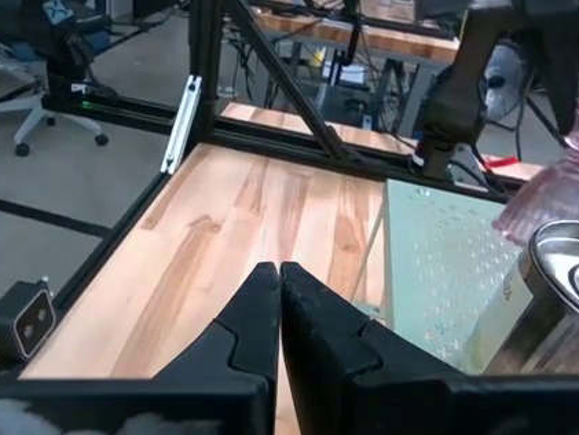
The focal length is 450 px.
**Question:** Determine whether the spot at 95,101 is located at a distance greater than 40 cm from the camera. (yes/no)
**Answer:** yes

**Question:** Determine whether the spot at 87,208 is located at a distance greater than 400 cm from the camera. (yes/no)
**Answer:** no

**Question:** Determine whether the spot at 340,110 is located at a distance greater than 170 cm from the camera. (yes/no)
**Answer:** yes

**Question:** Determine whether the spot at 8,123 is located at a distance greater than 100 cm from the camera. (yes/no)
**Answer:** yes

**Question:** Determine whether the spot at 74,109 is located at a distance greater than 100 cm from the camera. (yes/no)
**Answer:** no

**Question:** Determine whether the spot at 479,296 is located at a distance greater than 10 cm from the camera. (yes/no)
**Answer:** yes

